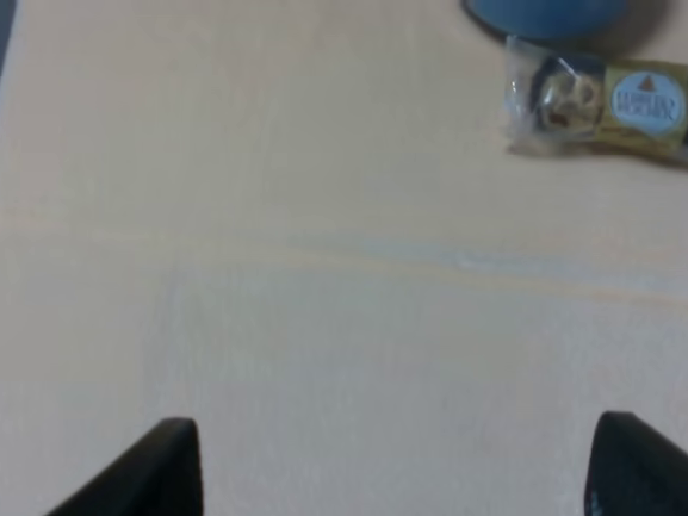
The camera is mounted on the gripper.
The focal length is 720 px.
jaws-to-wrapped snack pack at (632, 104) translation:
right: 11 cm, up: 3 cm, forward: 21 cm
